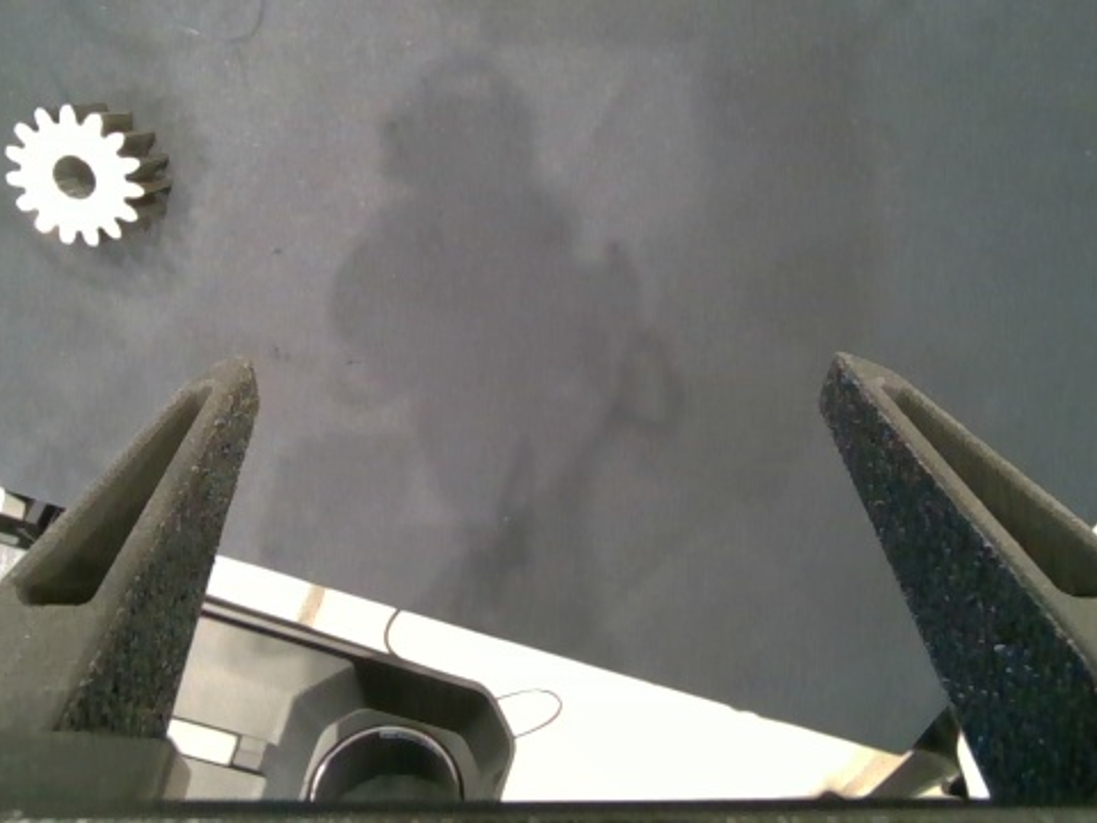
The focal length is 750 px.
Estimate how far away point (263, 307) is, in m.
0.323
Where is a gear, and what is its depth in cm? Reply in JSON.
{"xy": [92, 181], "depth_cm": 28.5}
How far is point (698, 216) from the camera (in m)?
0.308
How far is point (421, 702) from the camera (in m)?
0.457
